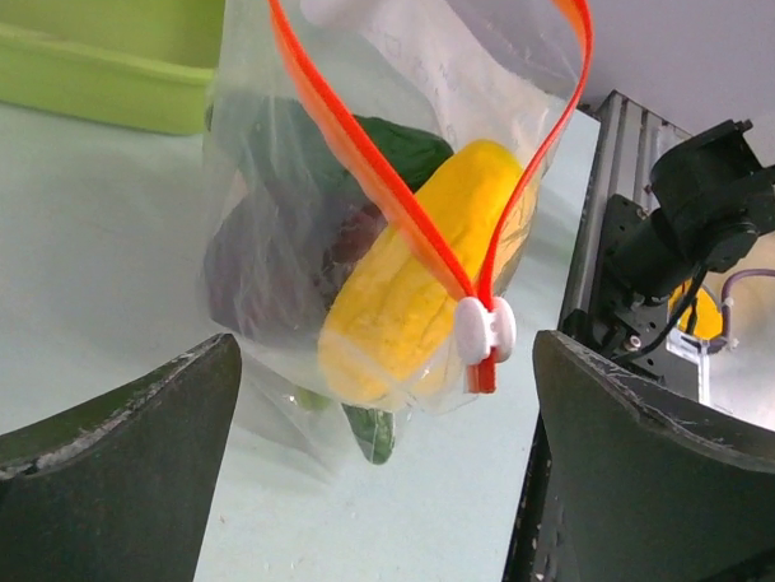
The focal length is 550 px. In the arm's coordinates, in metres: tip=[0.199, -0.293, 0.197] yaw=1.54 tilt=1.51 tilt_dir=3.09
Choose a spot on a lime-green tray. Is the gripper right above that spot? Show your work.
Lime-green tray: pixel (40, 47)
Spot straight below the gripper: (278, 514)
Gap right in the image: about -0.184 m
Gap up in the image: about 0.231 m
Image right, in the arm's axes = (cos(yaw), sin(yaw)) = (cos(1.54), sin(1.54)) = (0.031, 1.000)
Image up, in the arm's axes = (-sin(yaw), cos(yaw)) = (-1.000, 0.031)
Move = gap right * image right + gap up * image up = -0.184 * (0.031, 1.000) + 0.231 * (-1.000, 0.031) = (-0.237, -0.177) m
Goal = tip + move = (0.199, -0.293) + (-0.237, -0.177) = (-0.038, -0.470) m
Distance to move = sqrt((-0.237)^2 + (-0.177)^2) = 0.296 m
Lined up (within 0.02 m)? 0.296 >= 0.02, so no
